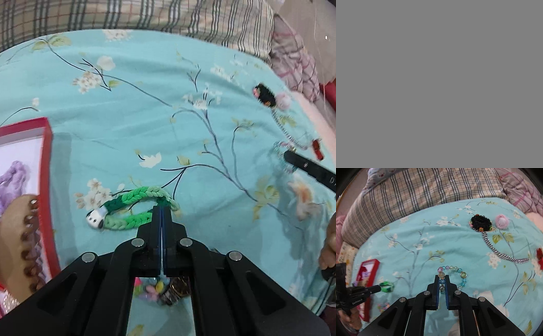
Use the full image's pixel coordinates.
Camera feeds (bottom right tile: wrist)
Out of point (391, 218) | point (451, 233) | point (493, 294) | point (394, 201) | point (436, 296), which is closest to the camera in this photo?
point (436, 296)

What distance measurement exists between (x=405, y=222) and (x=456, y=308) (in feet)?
1.32

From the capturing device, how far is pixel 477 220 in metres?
0.20

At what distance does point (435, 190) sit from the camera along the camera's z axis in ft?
1.01

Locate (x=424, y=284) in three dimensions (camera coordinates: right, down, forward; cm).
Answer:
(-3.6, 6.1, 16.7)

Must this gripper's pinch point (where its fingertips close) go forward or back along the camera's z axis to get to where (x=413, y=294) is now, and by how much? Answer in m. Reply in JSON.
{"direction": "forward", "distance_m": 0.031}

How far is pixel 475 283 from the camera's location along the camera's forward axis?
132 millimetres

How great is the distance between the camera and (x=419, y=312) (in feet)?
0.17

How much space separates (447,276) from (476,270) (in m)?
0.07

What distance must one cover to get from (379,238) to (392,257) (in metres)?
0.20

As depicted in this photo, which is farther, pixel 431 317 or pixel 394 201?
pixel 394 201

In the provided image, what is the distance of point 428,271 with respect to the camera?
182 millimetres

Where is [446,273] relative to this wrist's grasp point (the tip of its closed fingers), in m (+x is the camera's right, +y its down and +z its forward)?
(0.010, -0.002, 0.031)

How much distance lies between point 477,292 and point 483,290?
1.2 cm

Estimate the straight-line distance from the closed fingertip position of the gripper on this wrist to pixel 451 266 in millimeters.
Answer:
40

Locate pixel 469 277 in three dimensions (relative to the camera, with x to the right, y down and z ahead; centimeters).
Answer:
(5.3, 3.9, 14.2)

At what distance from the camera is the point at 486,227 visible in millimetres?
185

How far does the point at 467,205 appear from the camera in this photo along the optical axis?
0.28 m

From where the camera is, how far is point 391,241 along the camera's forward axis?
0.32 metres

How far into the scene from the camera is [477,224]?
196 millimetres

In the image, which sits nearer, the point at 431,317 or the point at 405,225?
the point at 431,317

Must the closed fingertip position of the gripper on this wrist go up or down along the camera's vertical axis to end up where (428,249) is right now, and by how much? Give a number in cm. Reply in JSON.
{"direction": "up", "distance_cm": 5.6}

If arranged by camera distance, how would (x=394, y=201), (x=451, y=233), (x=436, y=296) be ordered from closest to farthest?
(x=436, y=296), (x=451, y=233), (x=394, y=201)

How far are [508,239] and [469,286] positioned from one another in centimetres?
16.0

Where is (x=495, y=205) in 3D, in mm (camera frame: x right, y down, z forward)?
(237, -224, 234)

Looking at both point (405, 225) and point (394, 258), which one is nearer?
point (394, 258)

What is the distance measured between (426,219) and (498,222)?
0.26 meters
